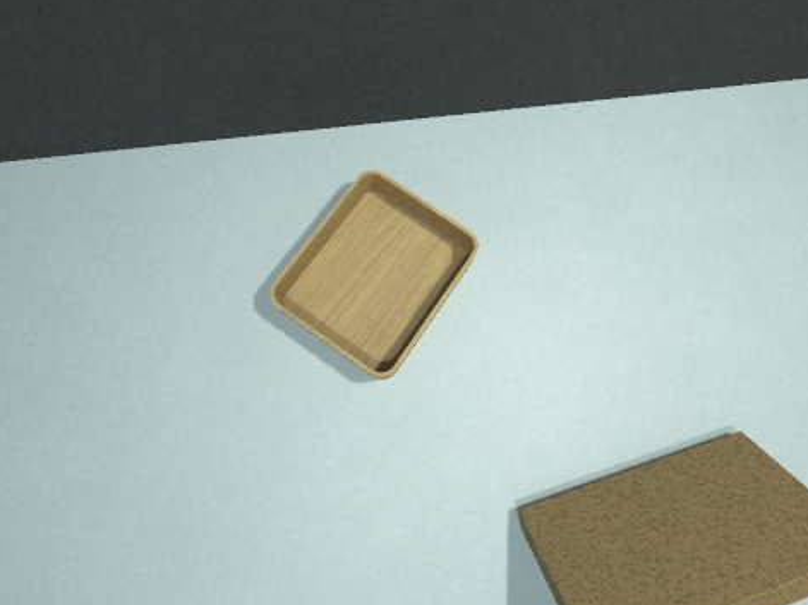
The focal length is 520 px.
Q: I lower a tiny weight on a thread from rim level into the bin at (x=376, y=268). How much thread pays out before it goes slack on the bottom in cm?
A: 3 cm.
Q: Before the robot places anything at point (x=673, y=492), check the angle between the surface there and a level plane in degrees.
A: 51 deg.
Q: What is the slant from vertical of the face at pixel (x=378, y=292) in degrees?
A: 90 deg.
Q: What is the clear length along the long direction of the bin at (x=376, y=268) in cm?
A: 11 cm.
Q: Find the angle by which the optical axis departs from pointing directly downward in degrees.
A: 11 deg.
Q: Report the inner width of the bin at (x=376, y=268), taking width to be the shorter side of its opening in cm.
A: 9 cm.
